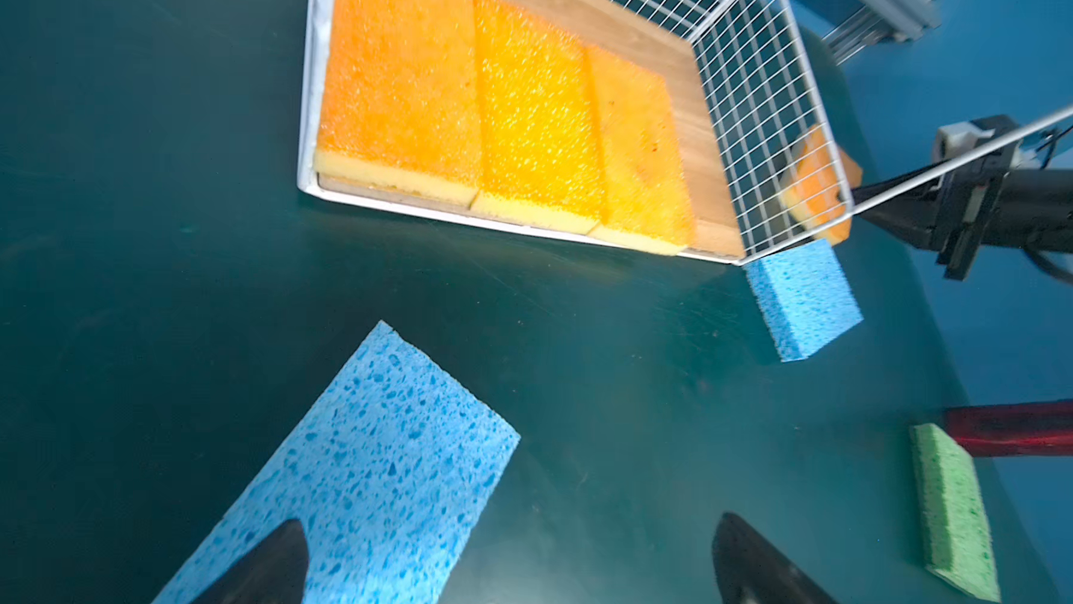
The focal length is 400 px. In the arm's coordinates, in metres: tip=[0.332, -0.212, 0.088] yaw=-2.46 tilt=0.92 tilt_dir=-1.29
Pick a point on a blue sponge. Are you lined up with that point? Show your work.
Blue sponge: pixel (365, 452)
Where the gripper would land if it went straight down: (420, 514)
Gap right in the picture: about -0.022 m
Gap up in the picture: about 0.020 m
Picture right, in the arm's axes = (cos(yaw), sin(yaw)) = (cos(-2.46), sin(-2.46)) = (-0.777, -0.630)
Picture up, in the arm's axes = (-sin(yaw), cos(yaw)) = (0.630, -0.777)
Move = gap right * picture right + gap up * picture up = -0.022 * (-0.777, -0.630) + 0.020 * (0.630, -0.777) = (0.030, -0.002) m
Target = tip + move = (0.332, -0.212) + (0.030, -0.002) = (0.362, -0.214) m
Distance to move = sqrt(0.030^2 + (-0.002)^2) = 0.030 m
Lined up (within 0.02 m)? 0.030 >= 0.02, so no
